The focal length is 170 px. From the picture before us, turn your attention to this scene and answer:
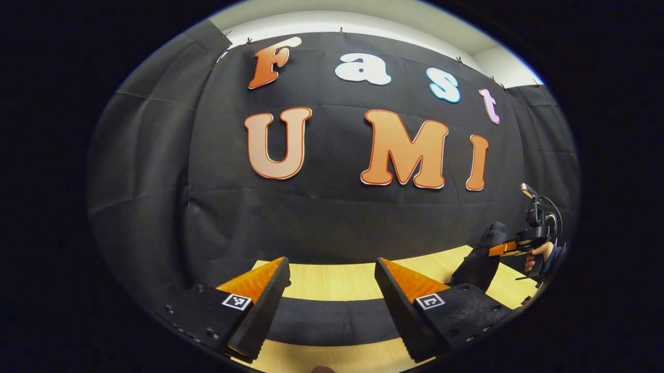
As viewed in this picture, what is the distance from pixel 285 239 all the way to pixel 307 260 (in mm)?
147

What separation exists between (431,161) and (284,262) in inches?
24.99

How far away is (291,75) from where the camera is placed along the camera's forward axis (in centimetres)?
51.4

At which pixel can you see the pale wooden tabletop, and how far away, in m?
(332,280), 0.553 m

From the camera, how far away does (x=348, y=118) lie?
21.57 inches

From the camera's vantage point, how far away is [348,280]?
549 mm

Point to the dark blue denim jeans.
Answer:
(332, 318)

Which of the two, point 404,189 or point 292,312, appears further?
point 404,189

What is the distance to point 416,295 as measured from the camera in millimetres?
70

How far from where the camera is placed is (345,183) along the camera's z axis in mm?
599

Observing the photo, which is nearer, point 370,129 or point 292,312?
point 292,312

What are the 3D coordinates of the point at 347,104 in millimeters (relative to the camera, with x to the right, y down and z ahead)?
(56, -362, 537)

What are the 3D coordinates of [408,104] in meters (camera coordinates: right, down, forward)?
(0.299, -0.384, 0.519)

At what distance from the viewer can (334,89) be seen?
0.526m

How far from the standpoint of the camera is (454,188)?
1.802 ft

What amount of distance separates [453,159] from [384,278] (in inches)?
26.03

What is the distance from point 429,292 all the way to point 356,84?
27.74 inches

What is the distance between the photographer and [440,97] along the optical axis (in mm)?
489
